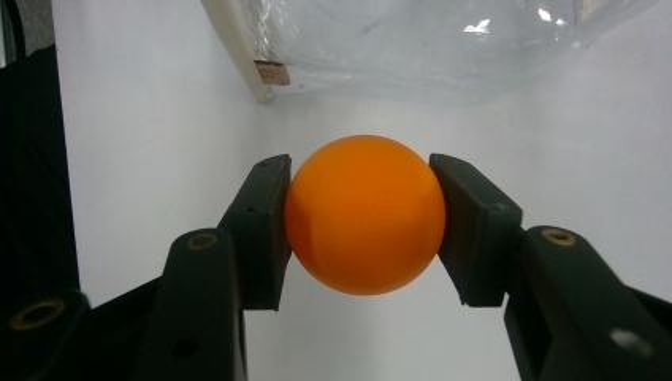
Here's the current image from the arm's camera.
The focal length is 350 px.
I want to know how far pixel (159, 172) is from the camera. In cm, please. 26.5
Is it more than 4 cm from the camera to the orange ball near (365, 215)? Yep
For this image, determine the depth of pixel (265, 121). In cm, please. 25.6
How far off is the orange ball near (365, 215) from pixel (265, 121), in cm? 19.1
What distance separates pixel (623, 245) from the camera, in cm? 23.0
